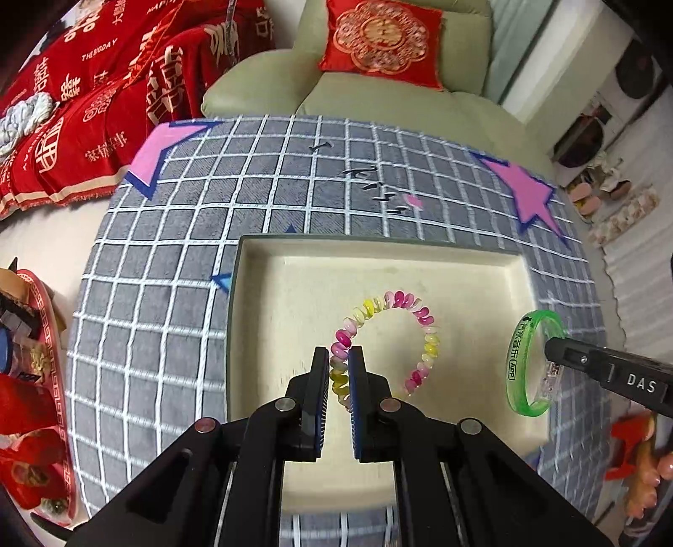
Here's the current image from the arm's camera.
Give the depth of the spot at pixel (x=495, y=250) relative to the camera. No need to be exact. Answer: 0.23 m
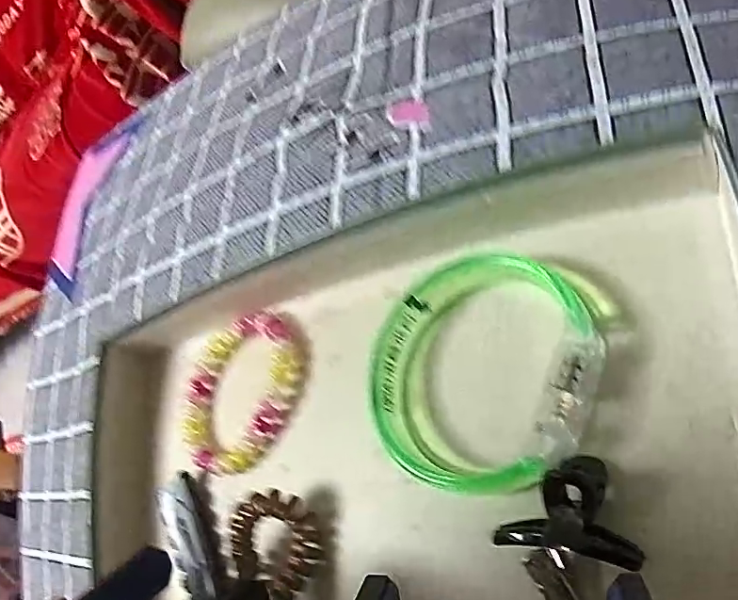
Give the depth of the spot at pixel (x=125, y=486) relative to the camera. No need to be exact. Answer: 0.27 m
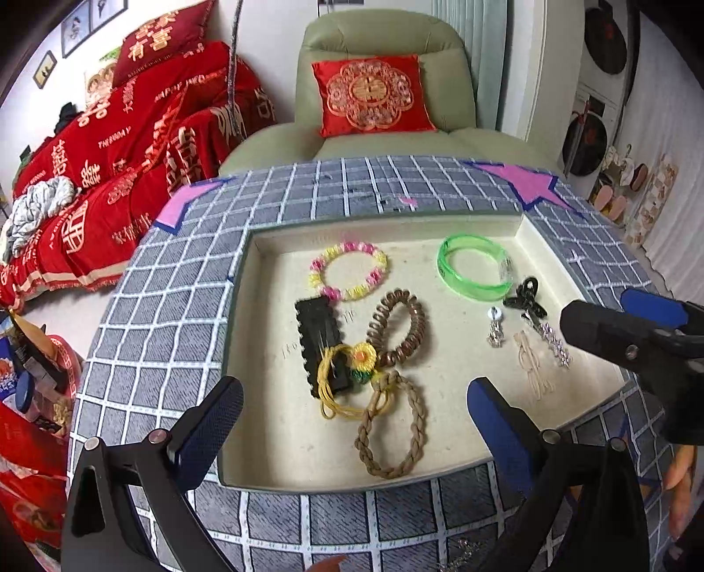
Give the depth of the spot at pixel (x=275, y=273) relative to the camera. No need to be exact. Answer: 0.24 m
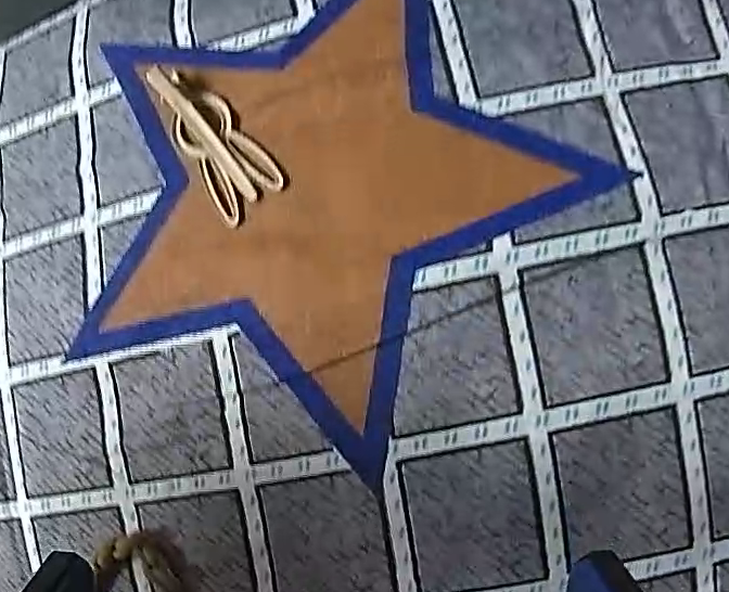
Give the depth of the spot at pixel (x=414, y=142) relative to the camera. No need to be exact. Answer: 0.18 m
